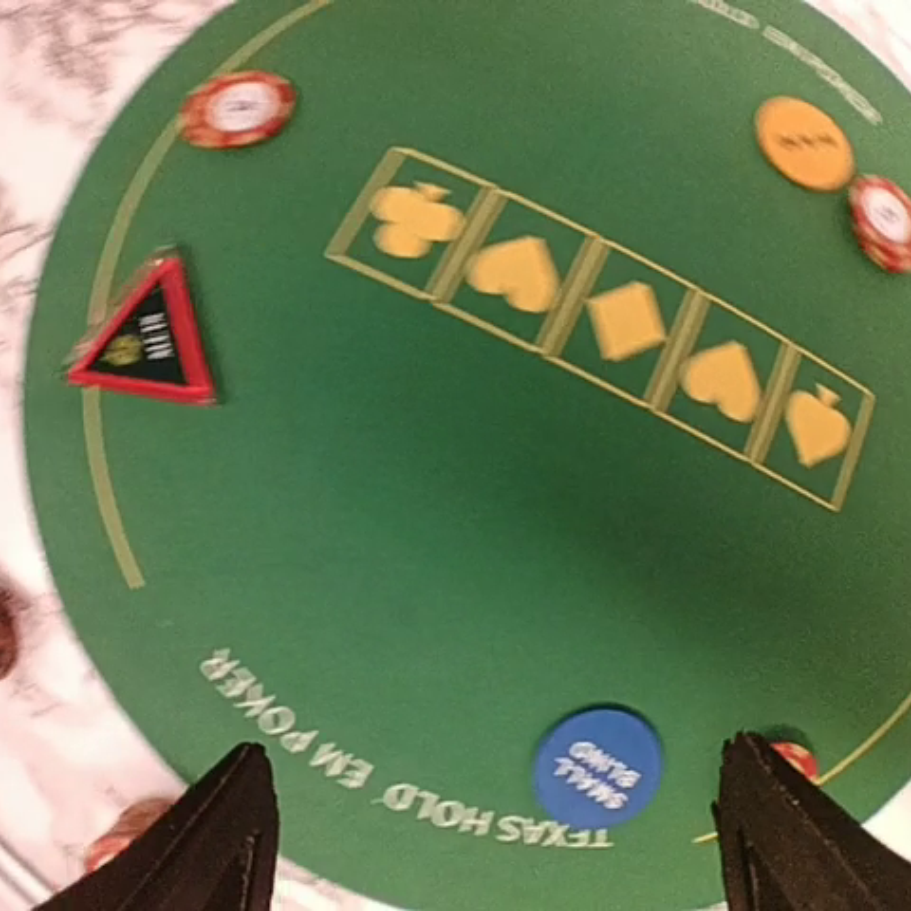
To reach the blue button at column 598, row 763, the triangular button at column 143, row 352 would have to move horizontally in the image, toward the right.
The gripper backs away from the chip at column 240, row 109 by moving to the right.
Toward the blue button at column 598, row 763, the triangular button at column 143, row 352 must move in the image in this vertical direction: down.
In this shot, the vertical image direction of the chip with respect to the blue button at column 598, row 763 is up.
